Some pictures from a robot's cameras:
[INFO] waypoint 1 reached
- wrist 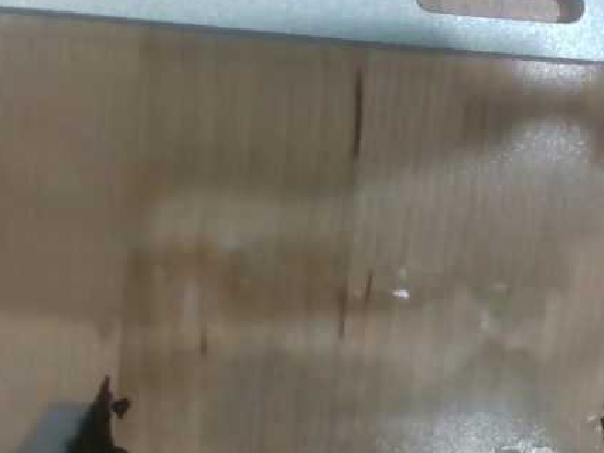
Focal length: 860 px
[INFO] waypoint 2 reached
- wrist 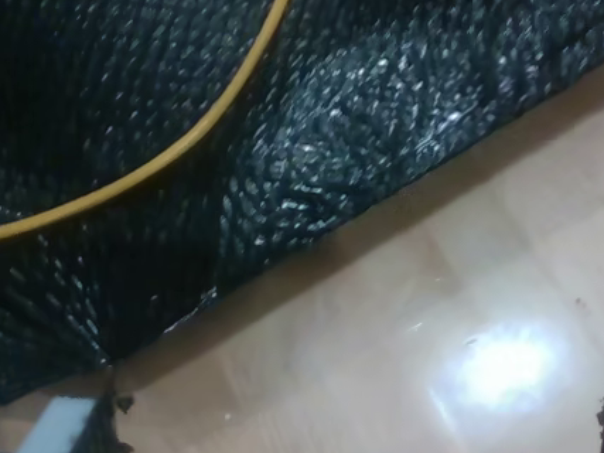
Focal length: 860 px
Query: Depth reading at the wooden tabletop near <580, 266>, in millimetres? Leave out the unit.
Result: 369
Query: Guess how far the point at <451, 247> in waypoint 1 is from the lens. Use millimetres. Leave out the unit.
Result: 172
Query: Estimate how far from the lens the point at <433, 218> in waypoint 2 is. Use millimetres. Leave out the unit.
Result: 384
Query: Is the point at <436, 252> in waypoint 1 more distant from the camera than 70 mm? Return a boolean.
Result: True
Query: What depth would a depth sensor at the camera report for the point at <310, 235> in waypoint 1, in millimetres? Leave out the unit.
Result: 172
